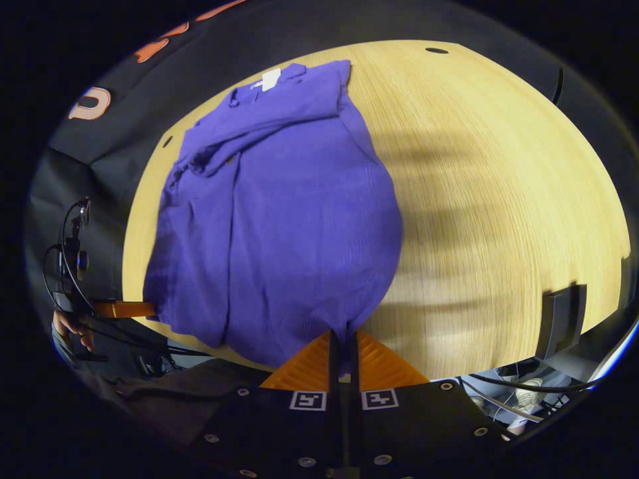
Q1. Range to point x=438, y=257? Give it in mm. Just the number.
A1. 157

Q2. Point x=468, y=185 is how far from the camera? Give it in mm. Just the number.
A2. 156

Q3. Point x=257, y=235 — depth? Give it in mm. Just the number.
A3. 221

